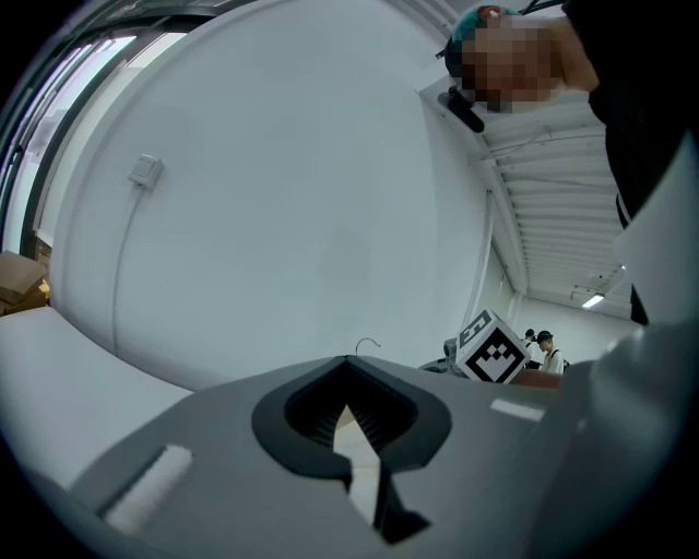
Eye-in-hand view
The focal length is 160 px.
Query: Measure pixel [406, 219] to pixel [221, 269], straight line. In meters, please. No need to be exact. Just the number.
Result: 0.73
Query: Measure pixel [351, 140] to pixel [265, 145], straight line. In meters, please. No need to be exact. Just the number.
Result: 0.31
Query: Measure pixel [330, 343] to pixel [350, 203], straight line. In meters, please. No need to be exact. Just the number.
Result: 0.51
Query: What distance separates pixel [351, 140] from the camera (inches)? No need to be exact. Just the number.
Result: 20
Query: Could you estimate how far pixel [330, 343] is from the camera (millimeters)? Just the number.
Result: 581
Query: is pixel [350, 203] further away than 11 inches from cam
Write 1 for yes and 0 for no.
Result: 1
